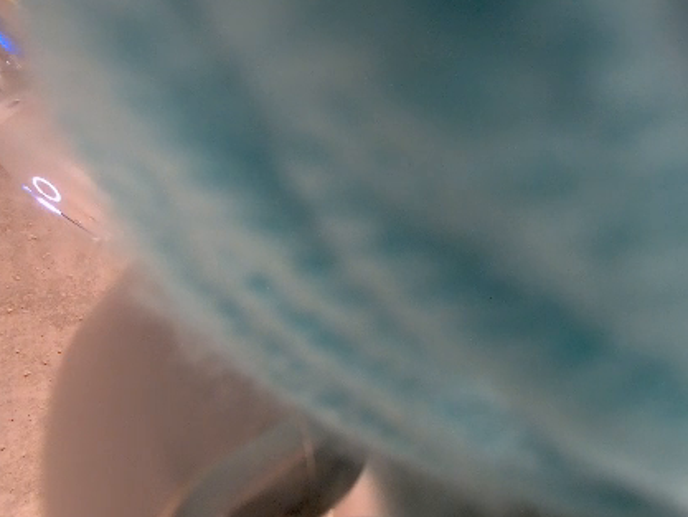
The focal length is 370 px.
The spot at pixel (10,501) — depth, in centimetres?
Somewhere near 77.7 cm.

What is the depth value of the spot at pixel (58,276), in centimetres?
90.3 cm or so.

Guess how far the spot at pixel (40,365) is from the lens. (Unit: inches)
33.3 in.

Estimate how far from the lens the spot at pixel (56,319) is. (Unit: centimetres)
Looks like 88.0 cm.

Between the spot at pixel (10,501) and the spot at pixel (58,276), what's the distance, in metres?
I'd say 0.394 m.

